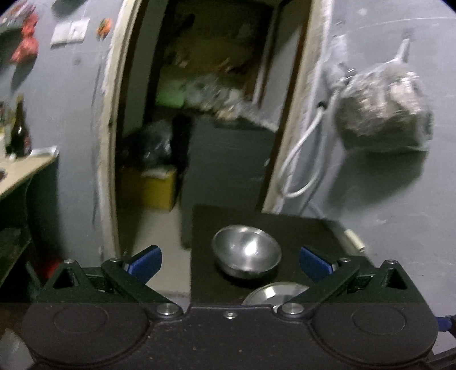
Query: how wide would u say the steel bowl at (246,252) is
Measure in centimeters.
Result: 13.1 centimeters
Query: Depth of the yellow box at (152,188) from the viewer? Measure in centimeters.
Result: 170.1 centimeters
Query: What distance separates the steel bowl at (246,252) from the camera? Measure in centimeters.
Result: 42.0 centimeters
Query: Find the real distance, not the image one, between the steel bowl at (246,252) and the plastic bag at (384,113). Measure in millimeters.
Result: 435 millimeters
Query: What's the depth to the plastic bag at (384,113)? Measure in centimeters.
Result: 35.7 centimeters
